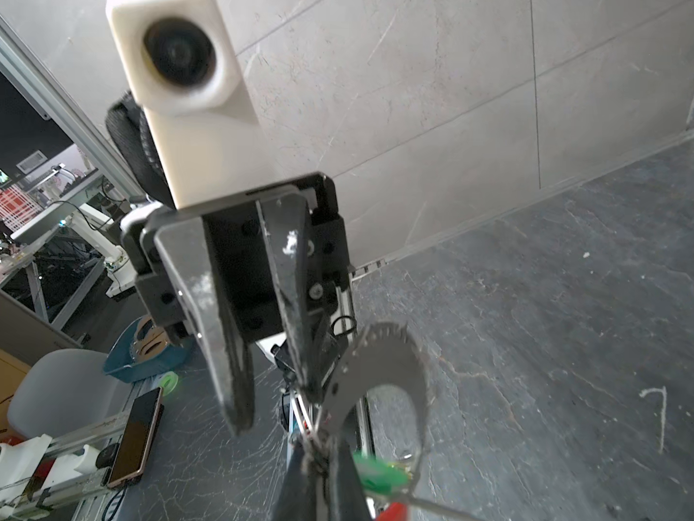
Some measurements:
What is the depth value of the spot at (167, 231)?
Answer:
I'd say 12.6 centimetres.
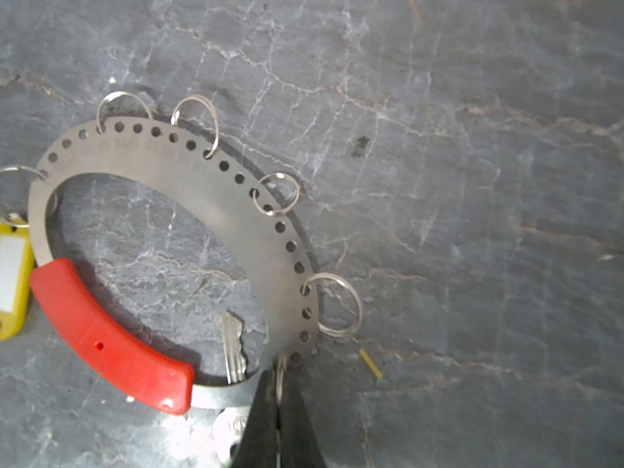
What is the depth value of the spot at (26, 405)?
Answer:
I'd say 9.6 centimetres.
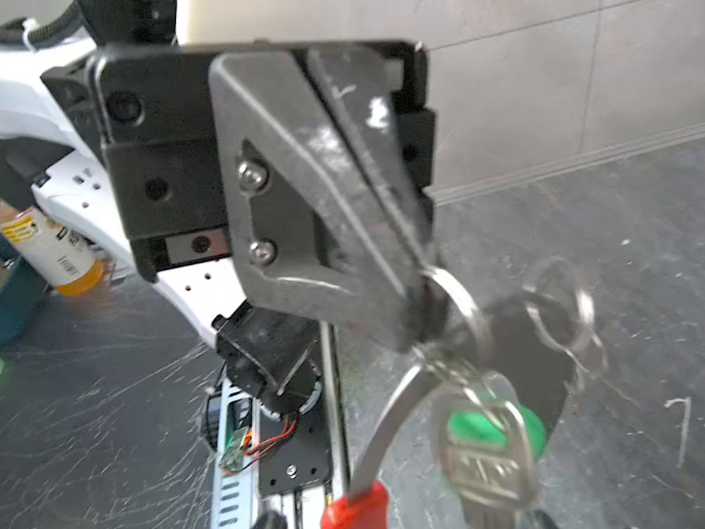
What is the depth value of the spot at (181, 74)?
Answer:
I'd say 12.4 centimetres.
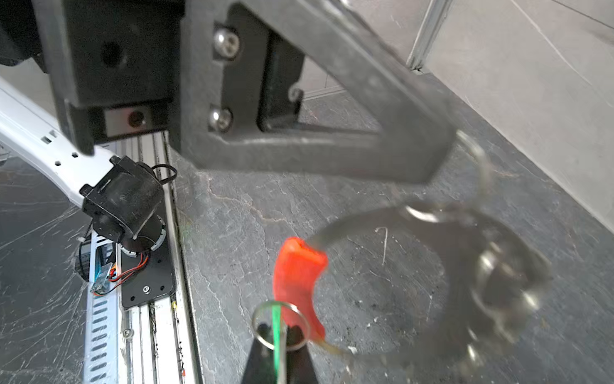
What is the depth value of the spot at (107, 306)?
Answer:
I'd say 37.3 centimetres.
